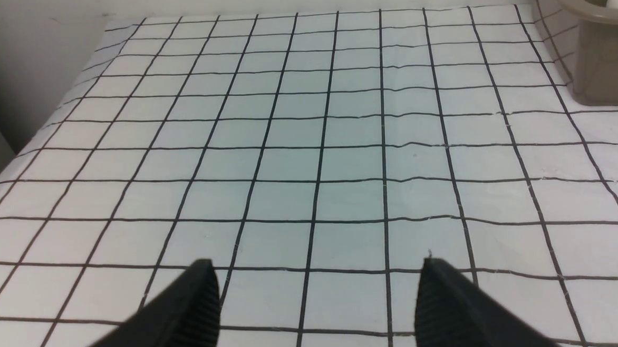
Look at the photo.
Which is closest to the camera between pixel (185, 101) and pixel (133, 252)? pixel (133, 252)
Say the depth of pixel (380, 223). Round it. 31 centimeters
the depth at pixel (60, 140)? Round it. 41 centimeters
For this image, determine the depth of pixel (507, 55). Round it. 45 centimeters
